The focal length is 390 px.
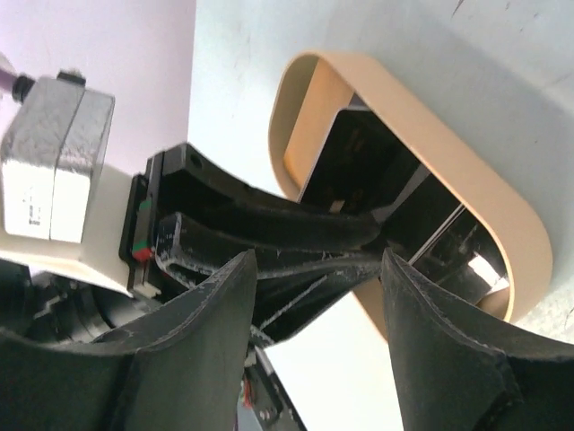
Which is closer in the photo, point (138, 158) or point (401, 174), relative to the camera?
point (401, 174)

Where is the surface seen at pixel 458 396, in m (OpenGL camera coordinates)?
(0.031, -0.033, -0.067)

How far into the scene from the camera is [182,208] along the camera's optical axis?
0.188 metres

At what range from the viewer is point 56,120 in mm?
126

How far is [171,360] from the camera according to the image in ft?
0.222

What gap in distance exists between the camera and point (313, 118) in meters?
0.238

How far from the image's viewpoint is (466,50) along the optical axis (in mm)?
180

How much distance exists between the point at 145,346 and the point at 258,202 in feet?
0.443

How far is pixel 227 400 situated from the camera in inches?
4.20

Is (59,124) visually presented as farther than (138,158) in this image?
No

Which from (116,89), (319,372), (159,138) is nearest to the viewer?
(319,372)

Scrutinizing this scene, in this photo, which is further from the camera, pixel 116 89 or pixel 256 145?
pixel 116 89

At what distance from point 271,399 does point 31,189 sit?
0.425 meters

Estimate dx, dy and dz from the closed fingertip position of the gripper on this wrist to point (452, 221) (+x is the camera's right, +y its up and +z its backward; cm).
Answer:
(6.8, 1.4, -3.2)

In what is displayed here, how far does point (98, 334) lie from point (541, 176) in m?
0.217

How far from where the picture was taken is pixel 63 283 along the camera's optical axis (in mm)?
193

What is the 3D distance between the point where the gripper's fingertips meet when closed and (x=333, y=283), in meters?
0.059

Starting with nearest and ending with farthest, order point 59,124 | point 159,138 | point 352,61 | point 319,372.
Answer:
point 59,124, point 352,61, point 319,372, point 159,138

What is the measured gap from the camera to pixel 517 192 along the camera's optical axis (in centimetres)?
17.3

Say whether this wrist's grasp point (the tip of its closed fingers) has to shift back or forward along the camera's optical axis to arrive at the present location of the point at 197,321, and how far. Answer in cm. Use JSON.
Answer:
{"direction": "back", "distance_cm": 6.5}

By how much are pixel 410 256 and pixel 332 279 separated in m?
0.047

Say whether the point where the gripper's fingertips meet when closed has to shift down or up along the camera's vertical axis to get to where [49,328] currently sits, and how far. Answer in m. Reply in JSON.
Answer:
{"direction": "down", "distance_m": 0.036}

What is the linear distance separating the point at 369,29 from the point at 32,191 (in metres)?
0.195

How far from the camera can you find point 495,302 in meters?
0.173

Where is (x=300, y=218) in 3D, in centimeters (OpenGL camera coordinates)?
(0.8, -0.2, -20.1)

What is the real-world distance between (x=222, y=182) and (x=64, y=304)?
9.4cm

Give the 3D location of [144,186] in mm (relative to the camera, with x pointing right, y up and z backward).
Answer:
(-65, 13, -184)
